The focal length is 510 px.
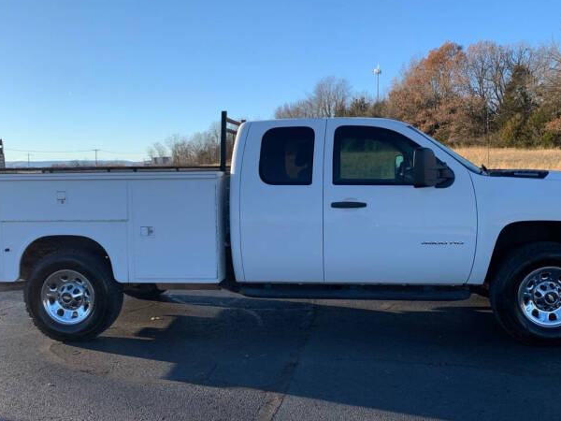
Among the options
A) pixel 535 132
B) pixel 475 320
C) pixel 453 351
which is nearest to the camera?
pixel 453 351

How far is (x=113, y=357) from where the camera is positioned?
15.7ft

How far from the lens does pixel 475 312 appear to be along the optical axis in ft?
19.8

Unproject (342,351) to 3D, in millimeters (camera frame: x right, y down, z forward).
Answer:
(594, 1341, 4803)

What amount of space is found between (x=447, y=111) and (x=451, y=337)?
5109cm

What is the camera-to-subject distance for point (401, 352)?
4.74 meters

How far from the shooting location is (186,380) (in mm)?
4236

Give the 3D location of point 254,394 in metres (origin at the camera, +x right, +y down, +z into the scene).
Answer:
(-0.20, 1.42, 3.90)

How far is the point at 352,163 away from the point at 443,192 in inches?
35.5

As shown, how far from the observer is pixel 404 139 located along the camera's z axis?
16.3 feet

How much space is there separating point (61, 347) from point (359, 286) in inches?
120

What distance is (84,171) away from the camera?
531cm

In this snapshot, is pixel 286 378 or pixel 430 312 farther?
pixel 430 312

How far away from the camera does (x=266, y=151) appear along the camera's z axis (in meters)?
5.12

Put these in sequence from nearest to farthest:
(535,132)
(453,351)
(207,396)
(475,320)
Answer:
(207,396)
(453,351)
(475,320)
(535,132)

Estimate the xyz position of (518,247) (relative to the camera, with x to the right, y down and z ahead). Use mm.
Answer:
(2301, 357, 4865)

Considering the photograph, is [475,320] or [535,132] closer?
[475,320]

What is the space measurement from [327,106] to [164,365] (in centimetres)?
4532

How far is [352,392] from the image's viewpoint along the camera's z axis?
12.8ft

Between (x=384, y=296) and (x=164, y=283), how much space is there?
7.25 feet

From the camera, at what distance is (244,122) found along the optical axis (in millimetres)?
5411

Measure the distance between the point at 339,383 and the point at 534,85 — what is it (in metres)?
49.2

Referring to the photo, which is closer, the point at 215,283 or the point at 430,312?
the point at 215,283
